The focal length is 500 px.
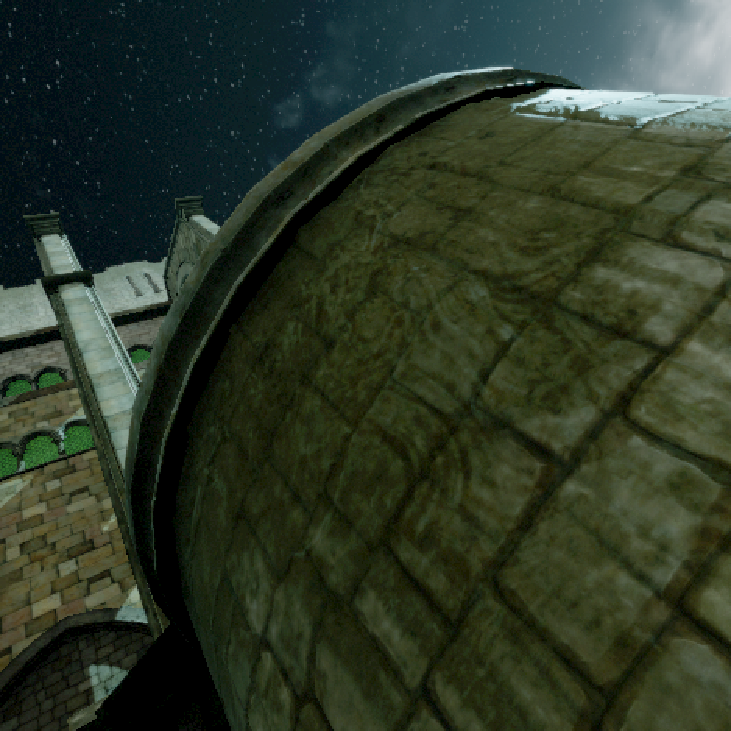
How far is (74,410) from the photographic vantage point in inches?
664

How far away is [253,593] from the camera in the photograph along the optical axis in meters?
2.15

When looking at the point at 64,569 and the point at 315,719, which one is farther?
the point at 64,569

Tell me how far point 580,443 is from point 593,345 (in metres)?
0.31

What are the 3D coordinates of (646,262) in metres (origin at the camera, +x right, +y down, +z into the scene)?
(0.88, -0.32, 1.48)

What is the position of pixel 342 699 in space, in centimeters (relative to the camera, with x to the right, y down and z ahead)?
(-7, 107, 160)

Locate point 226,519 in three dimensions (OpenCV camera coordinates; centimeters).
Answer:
(-63, 71, 237)

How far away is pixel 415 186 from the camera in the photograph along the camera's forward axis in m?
2.40

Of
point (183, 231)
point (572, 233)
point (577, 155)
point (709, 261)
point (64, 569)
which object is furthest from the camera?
point (183, 231)

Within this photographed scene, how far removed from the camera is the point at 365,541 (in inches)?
66.2

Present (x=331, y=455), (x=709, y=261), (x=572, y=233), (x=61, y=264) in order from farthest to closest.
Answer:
1. (x=61, y=264)
2. (x=331, y=455)
3. (x=572, y=233)
4. (x=709, y=261)

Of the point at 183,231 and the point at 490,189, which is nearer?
the point at 490,189

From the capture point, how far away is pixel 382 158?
273 cm

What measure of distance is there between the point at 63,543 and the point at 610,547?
13.9 meters

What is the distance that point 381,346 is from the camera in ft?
6.38

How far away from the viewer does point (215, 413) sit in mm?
2653

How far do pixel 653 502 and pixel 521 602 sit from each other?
41 cm

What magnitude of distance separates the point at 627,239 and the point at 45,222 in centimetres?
1799

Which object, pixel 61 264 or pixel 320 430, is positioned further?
pixel 61 264

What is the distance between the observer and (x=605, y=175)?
6.08 ft

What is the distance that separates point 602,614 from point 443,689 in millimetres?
507

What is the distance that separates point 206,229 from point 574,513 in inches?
651

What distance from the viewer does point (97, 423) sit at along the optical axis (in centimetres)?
712
